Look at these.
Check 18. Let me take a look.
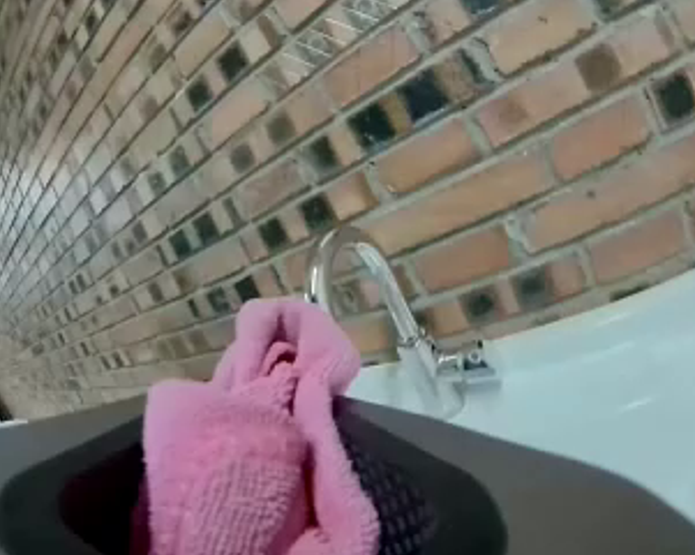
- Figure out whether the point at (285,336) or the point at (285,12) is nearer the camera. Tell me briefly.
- The point at (285,336), I think.
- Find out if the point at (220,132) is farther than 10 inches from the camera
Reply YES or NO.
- YES
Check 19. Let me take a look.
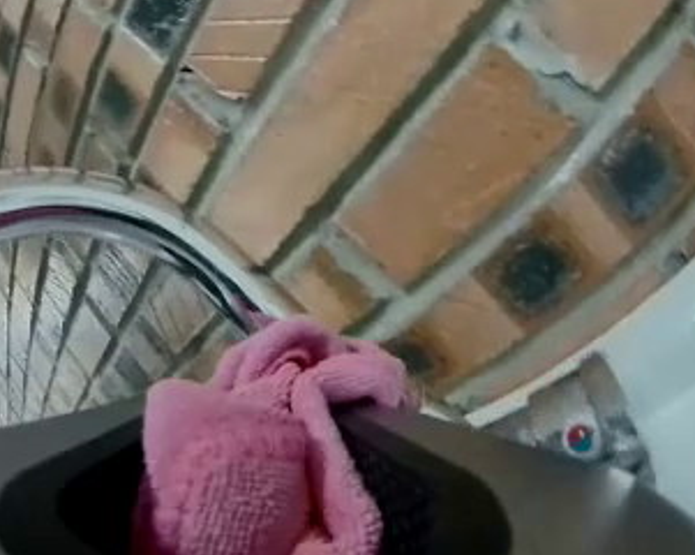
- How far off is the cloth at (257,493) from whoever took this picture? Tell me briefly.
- Somewhere near 2.4 inches.
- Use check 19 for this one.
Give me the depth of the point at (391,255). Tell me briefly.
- Roughly 7.0 inches from the viewpoint.
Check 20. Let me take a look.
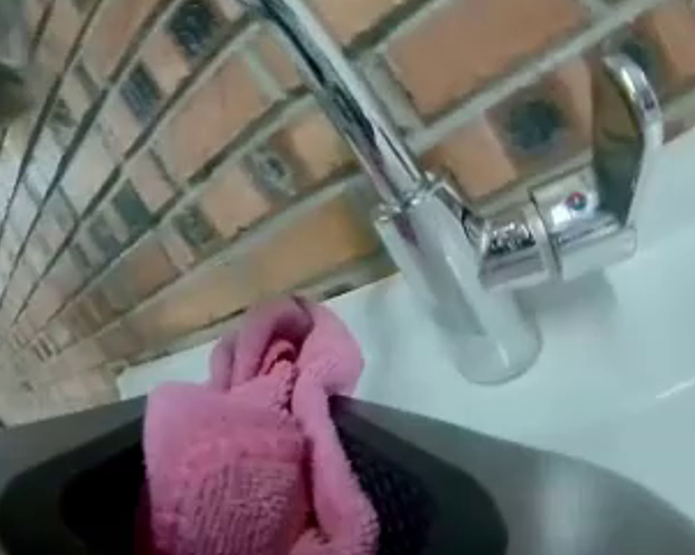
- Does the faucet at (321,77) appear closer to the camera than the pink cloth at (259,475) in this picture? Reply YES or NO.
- NO
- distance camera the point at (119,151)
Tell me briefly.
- Approximately 10.4 inches.
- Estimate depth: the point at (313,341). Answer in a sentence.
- It's 4.2 inches away.
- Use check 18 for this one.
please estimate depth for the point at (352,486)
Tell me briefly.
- Somewhere near 3.4 inches.
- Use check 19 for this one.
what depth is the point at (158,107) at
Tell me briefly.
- 6.8 inches, roughly.
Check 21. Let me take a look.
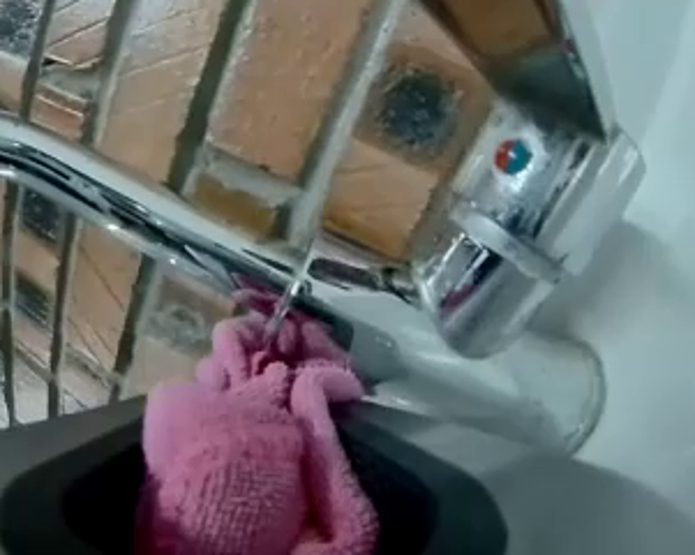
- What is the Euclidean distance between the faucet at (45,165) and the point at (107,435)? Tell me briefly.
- Approximately 3.3 inches.
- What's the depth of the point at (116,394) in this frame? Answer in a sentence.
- The point at (116,394) sits about 8.8 inches away.
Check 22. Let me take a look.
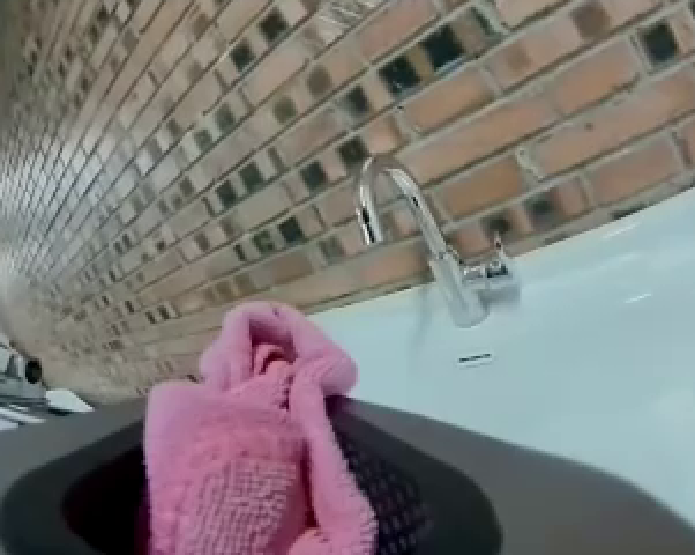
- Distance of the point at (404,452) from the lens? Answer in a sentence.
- The depth is 3.1 inches.
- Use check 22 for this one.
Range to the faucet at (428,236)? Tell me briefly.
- Estimated at 17.8 inches.
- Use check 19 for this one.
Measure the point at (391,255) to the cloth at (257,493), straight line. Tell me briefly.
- Looks like 5.3 inches.
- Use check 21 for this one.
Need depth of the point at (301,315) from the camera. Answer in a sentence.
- I'd estimate 4.4 inches.
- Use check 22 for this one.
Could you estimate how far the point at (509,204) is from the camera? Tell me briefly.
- Maybe 18.4 inches.
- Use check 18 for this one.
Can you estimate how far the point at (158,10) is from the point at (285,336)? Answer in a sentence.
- They're about 23.2 inches apart.
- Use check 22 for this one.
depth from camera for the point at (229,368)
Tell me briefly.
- 3.9 inches or so.
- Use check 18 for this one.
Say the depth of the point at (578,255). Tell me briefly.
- Maybe 14.5 inches.
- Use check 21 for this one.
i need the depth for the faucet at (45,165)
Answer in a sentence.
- I'd estimate 3.0 inches.
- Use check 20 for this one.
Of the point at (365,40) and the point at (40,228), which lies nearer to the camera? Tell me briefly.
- The point at (365,40), I think.
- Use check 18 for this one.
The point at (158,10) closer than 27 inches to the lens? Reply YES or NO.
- YES
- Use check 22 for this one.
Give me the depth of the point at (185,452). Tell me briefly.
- Roughly 2.6 inches from the viewpoint.
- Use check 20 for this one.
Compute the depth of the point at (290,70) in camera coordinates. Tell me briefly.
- About 7.8 inches from the camera.
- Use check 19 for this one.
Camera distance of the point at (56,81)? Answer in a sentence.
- It's 7.2 inches away.
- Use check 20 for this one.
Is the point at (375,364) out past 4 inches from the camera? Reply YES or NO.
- YES
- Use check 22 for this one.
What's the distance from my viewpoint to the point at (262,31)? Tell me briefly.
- Roughly 18.1 inches.
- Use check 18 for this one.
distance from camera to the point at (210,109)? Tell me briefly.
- 17.4 inches from the camera.
